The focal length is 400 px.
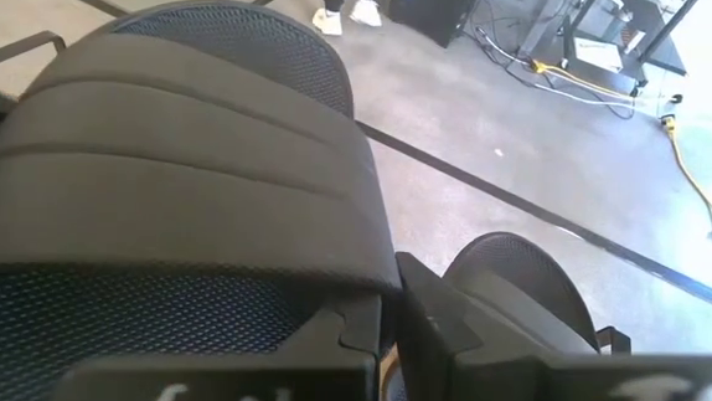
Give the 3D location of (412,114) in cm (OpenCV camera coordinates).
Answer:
(30.6, -46.5, 219.5)

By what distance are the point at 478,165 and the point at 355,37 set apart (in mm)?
1181

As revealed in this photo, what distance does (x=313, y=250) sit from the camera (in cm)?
9.8

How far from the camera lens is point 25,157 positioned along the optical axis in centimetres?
9.7

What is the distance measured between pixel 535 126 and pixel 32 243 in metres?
2.642

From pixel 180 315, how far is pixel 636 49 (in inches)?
151.01

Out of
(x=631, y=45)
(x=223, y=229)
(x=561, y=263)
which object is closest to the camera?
(x=223, y=229)

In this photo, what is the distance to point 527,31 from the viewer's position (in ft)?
9.487

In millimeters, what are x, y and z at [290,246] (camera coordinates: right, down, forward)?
(-16, 11, 97)

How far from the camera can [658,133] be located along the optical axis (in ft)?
8.913

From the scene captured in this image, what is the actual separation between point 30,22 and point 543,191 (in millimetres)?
2650

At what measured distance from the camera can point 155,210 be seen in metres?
0.095

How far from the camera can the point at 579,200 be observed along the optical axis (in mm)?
2088

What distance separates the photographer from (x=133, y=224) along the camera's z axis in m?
0.092

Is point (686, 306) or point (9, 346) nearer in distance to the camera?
point (9, 346)

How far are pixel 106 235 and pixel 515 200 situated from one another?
205.8 centimetres

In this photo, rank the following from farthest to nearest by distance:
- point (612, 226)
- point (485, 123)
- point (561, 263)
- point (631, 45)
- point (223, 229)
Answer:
point (631, 45) → point (485, 123) → point (612, 226) → point (561, 263) → point (223, 229)

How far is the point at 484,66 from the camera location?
2740 millimetres

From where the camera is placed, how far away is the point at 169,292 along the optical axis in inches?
4.39

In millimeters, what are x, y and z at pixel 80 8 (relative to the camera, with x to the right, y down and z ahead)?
(-1426, -994, 2057)

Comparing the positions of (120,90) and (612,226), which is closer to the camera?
(120,90)

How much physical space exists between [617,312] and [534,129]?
113.5cm

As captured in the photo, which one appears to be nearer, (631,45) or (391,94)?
(391,94)
